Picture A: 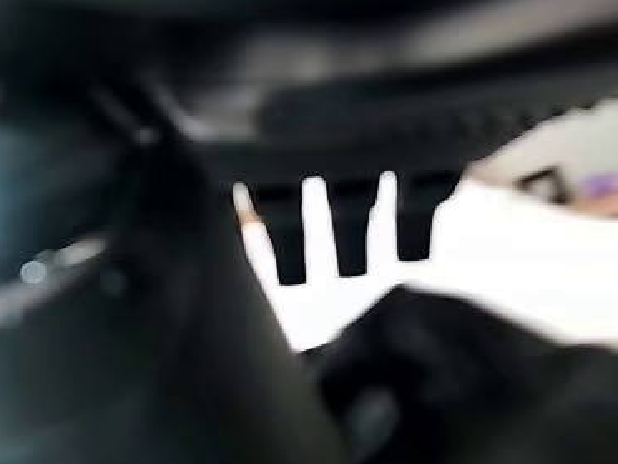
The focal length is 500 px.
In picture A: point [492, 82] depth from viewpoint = 2.5 inches
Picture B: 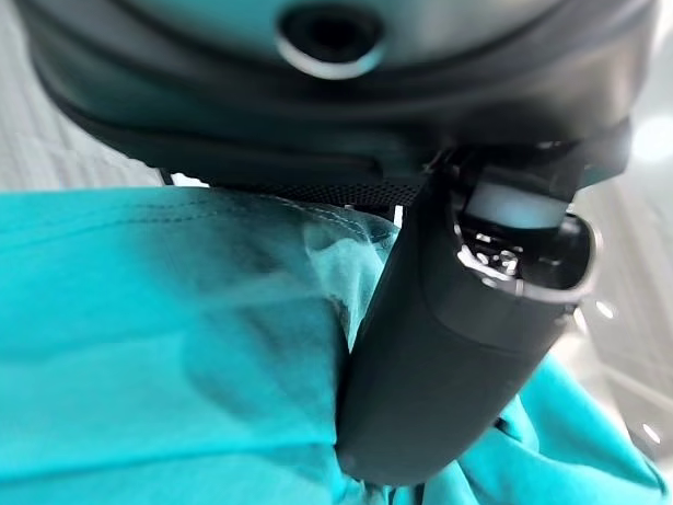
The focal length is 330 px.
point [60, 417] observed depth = 3.0 inches
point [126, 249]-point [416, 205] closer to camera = Point [416, 205]
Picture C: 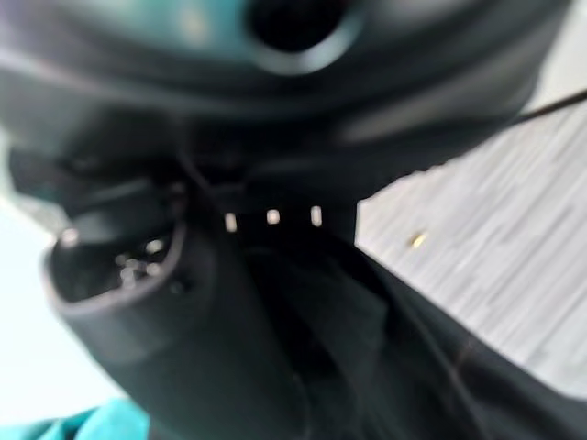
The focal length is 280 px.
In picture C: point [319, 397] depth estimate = 4.0 inches
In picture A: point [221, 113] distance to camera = 2.5 inches
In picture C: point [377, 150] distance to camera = 2.5 inches
